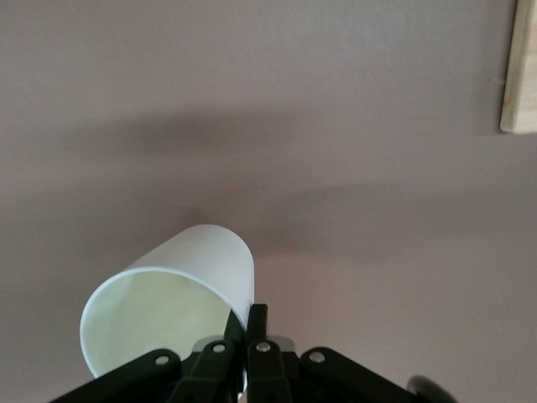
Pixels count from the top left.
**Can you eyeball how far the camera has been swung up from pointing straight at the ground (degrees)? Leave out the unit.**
20

